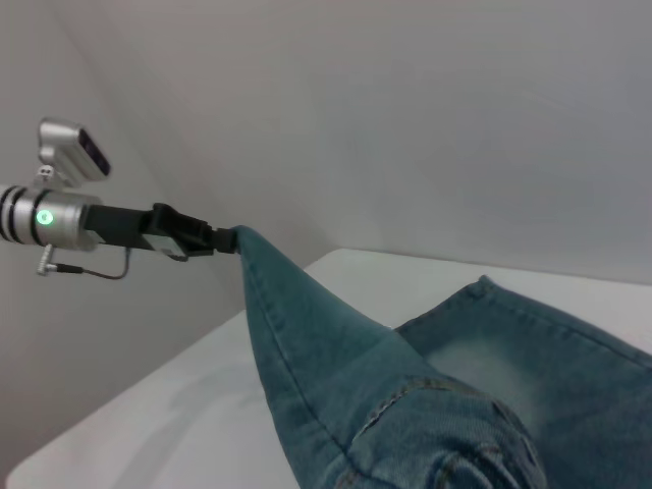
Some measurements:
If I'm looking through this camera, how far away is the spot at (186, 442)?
Around 62.9 cm.

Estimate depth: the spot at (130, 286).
Around 149.7 cm.

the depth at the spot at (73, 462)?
Around 71.3 cm.

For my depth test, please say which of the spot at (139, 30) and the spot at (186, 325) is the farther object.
The spot at (186, 325).

